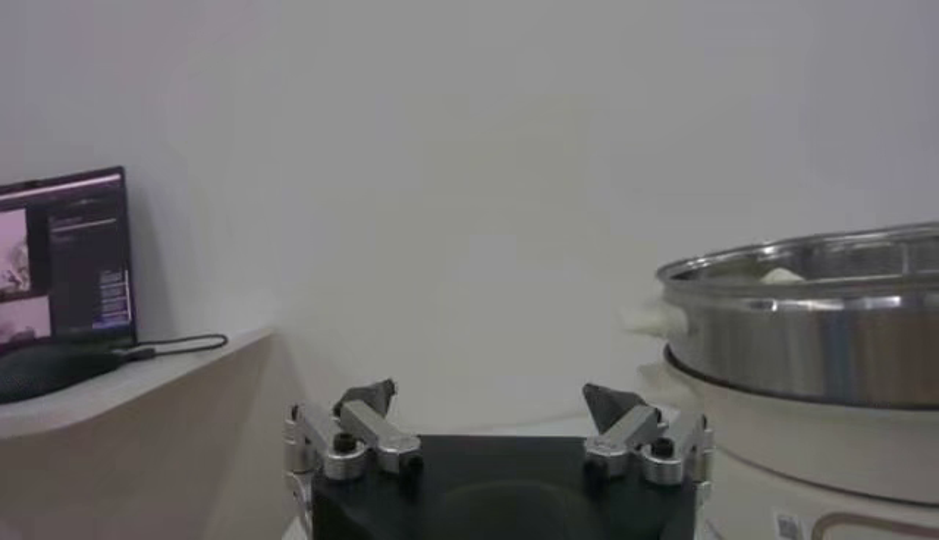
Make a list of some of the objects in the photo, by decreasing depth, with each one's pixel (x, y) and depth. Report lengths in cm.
1. black laptop: [66, 275], 68.9 cm
2. white electric cooker: [813, 363], 27.9 cm
3. stainless steel steamer pot: [839, 319], 26.8 cm

